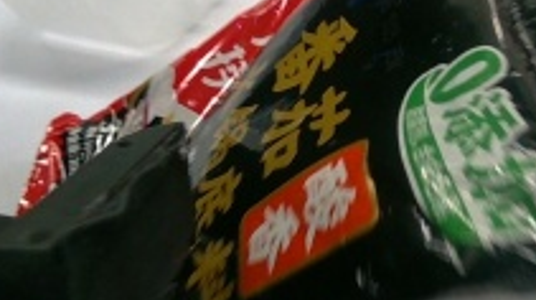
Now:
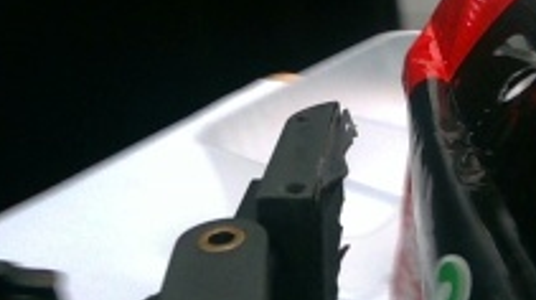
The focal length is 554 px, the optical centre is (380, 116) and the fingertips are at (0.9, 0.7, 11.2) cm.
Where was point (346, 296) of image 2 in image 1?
[139, 53]
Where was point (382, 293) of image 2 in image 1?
[179, 46]
